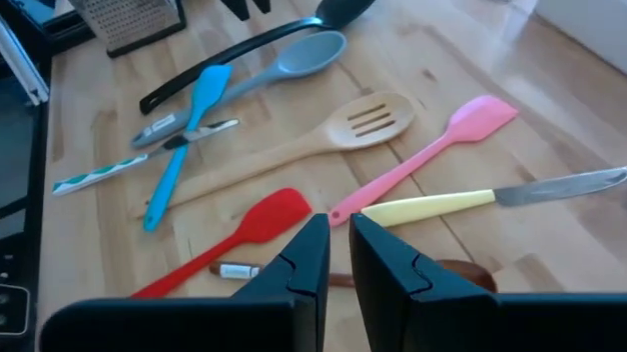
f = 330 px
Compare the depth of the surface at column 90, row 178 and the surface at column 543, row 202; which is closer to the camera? surface at column 543, row 202
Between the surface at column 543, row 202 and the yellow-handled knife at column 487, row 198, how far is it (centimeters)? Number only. 4.3
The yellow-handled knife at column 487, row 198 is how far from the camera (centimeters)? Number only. 26.5
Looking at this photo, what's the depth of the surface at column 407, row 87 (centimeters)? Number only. 34.7
